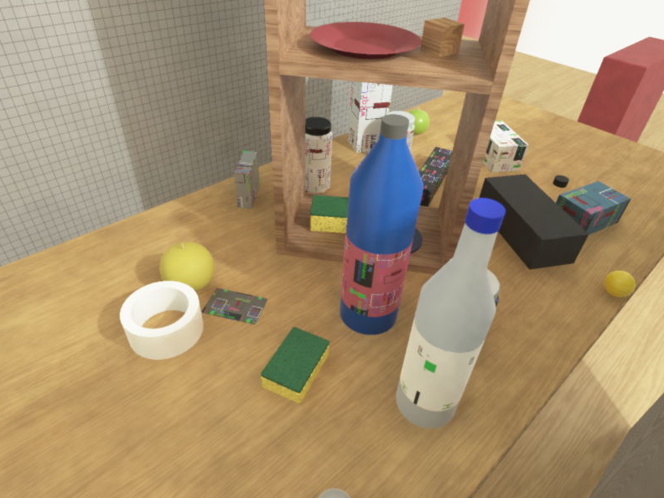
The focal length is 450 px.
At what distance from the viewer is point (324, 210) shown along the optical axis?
795mm

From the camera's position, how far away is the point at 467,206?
2.197 ft

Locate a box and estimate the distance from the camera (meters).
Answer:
(505, 149), 0.998 meters

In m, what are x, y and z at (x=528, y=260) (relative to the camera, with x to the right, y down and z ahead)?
(0.340, 0.020, 0.781)

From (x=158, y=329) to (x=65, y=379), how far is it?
0.432ft

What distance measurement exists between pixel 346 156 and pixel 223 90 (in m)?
0.309

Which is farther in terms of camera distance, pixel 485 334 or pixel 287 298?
pixel 287 298

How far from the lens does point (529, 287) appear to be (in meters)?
0.750

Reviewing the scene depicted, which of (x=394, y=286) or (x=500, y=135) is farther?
(x=500, y=135)

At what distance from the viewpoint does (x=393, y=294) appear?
61.5cm

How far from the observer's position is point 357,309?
63.2cm

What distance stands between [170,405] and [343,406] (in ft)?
0.703

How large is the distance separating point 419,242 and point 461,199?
15.0cm

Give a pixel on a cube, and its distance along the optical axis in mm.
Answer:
[442,37], 603 mm

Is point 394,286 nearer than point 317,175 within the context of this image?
Yes

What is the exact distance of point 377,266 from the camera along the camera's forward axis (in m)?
0.571

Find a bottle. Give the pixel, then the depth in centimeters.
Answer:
(380, 230), 53.6 centimeters

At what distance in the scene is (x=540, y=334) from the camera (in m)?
0.674

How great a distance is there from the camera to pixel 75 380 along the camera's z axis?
1.909 ft

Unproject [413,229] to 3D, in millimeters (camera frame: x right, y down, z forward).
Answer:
(102, -24, 561)
